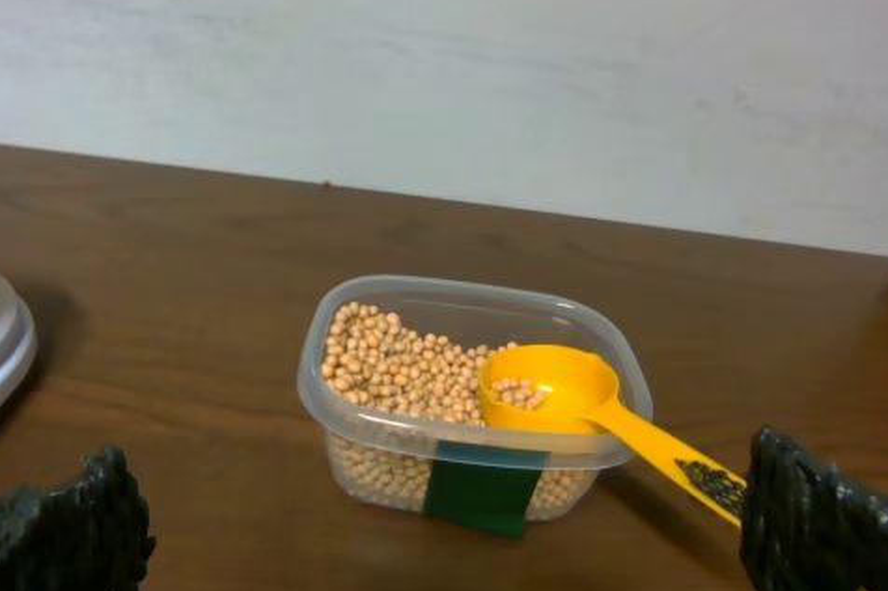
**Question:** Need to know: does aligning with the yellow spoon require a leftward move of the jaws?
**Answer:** nope

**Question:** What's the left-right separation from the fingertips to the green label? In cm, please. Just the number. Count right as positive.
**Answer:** 2.2

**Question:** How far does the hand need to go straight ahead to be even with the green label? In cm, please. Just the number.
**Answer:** 13.4

